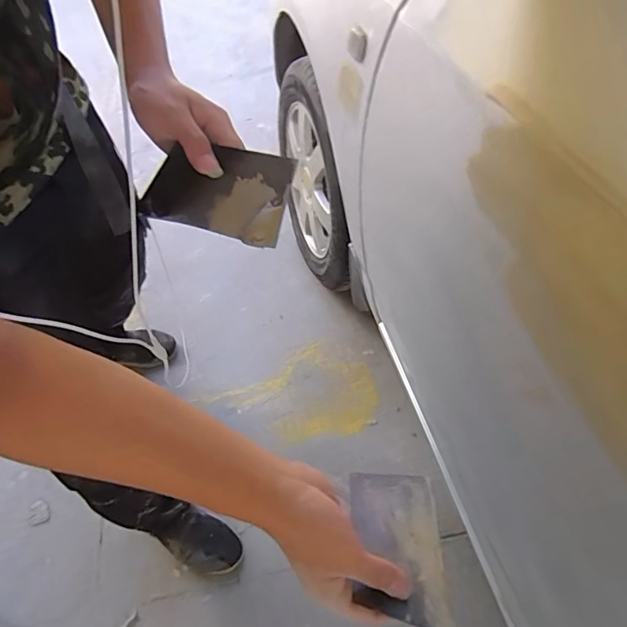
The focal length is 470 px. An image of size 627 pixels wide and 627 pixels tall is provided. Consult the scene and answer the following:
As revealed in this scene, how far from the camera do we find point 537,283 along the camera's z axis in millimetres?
402

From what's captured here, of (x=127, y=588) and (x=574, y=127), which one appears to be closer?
(x=574, y=127)

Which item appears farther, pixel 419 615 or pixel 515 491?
pixel 515 491

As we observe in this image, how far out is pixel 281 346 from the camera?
1.264m

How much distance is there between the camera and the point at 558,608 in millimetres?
492

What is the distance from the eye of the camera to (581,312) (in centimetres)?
36.9

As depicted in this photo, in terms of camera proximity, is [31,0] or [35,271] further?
[35,271]

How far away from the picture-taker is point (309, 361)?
124.1 centimetres

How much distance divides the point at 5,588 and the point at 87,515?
191 mm

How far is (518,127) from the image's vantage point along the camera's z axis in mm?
403

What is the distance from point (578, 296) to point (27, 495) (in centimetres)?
111.9

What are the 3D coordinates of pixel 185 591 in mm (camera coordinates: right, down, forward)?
(-252, 534, 913)

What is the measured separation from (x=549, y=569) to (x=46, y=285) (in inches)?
22.95

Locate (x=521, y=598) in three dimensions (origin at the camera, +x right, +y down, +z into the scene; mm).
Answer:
(239, 333, 600)

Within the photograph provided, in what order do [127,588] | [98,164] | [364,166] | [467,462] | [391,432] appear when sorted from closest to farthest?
[98,164] → [467,462] → [364,166] → [127,588] → [391,432]

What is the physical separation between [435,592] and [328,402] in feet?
2.646

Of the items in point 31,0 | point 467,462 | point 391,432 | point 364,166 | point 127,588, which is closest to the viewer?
point 31,0

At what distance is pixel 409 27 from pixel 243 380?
86.8 cm

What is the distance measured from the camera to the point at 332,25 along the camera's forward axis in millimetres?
733

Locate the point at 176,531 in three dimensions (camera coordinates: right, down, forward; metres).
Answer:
(-0.282, 0.438, 0.949)

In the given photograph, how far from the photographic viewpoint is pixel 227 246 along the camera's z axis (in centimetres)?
138.9

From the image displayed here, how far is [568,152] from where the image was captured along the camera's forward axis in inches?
14.34

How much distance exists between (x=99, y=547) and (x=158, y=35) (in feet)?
3.163
